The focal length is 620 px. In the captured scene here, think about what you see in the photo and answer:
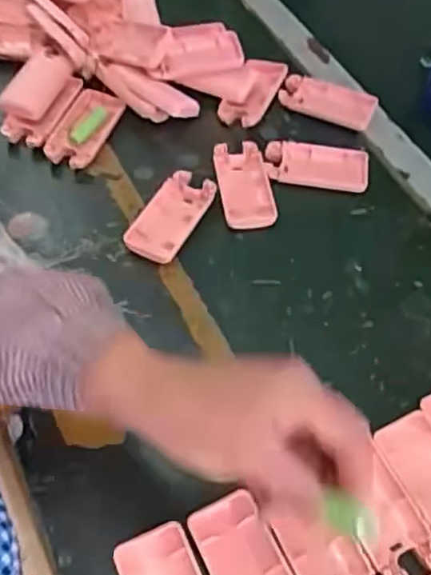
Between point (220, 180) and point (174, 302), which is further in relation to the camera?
point (220, 180)

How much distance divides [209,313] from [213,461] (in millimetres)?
215

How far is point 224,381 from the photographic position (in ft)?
0.968

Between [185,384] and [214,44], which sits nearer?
[185,384]

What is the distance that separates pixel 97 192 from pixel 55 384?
0.934 ft

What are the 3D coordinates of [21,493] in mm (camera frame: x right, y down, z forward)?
(-128, 136, 414)

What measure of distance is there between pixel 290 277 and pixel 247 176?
11.9cm

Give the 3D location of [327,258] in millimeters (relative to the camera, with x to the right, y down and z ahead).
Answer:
(96, -25, 531)

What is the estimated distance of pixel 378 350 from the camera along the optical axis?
485mm

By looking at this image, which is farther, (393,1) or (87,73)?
(393,1)

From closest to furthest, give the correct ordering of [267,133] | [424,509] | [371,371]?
[424,509] < [371,371] < [267,133]

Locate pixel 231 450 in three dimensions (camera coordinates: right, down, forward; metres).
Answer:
(0.008, 0.076, 0.290)

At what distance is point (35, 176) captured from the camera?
582 mm

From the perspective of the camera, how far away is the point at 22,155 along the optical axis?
1.936ft

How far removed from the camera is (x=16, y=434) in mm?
439

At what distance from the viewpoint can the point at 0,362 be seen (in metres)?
0.317

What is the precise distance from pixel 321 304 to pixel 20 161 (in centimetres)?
31.0

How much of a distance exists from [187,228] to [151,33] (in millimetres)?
215

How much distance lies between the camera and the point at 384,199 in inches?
22.63

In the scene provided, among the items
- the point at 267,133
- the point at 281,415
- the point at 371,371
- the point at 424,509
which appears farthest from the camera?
the point at 267,133

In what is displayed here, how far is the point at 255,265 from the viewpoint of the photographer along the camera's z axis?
1.725ft

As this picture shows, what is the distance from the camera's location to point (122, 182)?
57.3 centimetres

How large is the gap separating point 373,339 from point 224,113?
0.912ft
